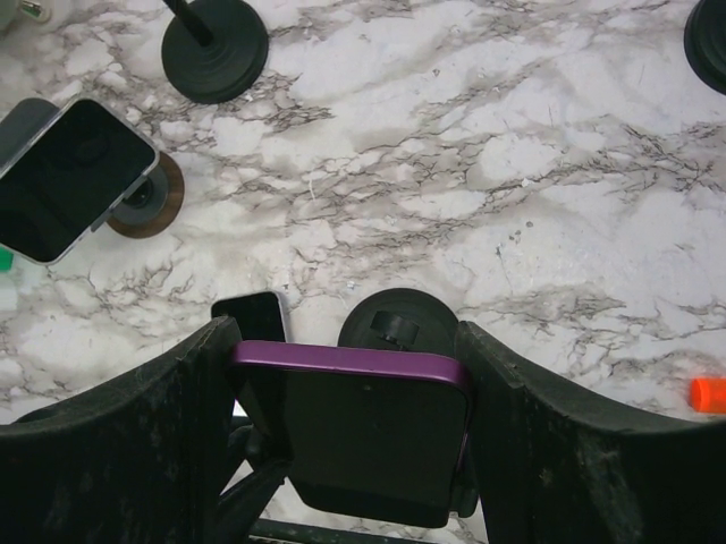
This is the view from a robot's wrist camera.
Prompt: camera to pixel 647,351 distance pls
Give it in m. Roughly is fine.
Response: Around 0.36 metres.

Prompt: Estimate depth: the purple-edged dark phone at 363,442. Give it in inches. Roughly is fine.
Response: Around 6 inches.

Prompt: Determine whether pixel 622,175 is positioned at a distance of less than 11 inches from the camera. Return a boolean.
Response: False

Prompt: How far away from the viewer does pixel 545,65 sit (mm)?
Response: Around 396 millimetres.

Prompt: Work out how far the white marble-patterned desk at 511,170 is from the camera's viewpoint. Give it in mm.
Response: Around 392 millimetres.

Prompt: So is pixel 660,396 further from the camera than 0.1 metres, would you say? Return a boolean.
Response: True

